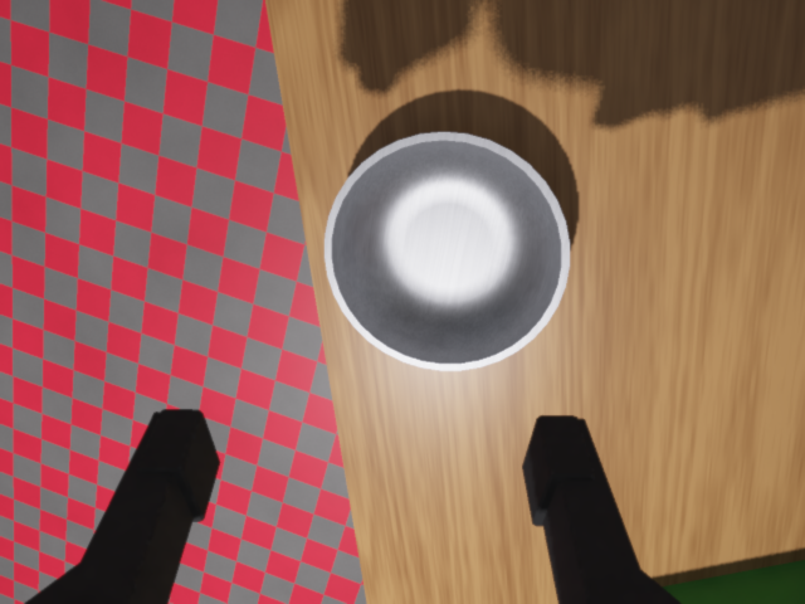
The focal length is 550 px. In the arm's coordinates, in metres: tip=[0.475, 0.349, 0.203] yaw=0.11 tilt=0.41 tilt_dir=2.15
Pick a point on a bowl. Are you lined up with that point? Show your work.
Bowl: pixel (447, 251)
Where the gripper would land: (442, 268)
Error right in the image: about 0.002 m
Error up in the image: about 0.008 m
Image right, in the arm's axes = (cos(yaw), sin(yaw)) = (cos(0.11), sin(0.11)) = (0.994, 0.110)
Image up, in the arm's axes = (-sin(yaw), cos(yaw)) = (-0.110, 0.994)
Move = error right * image right + error up * image up = 0.002 * (0.994, 0.110) + 0.008 * (-0.110, 0.994) = (0.001, 0.008) m
Target = tip + move = (0.475, 0.349) + (0.001, 0.008) = (0.476, 0.357) m
Distance to move = sqrt(0.001^2 + 0.008^2) = 0.008 m
Lined up (within 0.02 m)? 0.008 < 0.02, so yes
